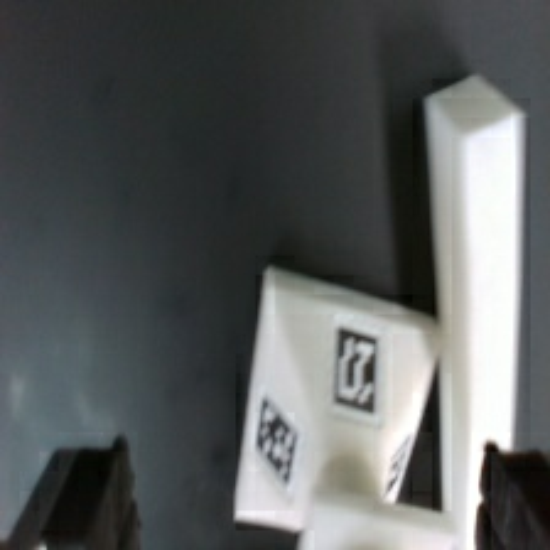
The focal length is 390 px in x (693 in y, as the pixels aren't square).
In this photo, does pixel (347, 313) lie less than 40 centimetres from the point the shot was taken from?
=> yes
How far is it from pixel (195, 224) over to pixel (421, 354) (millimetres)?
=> My estimate is 109 millimetres.
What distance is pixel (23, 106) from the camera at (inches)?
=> I'd estimate 5.9 inches.
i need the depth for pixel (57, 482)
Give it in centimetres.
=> That's 7.5 centimetres.
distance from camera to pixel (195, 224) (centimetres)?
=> Approximately 17.0 centimetres.
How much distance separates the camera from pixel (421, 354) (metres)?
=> That's 0.182 metres.
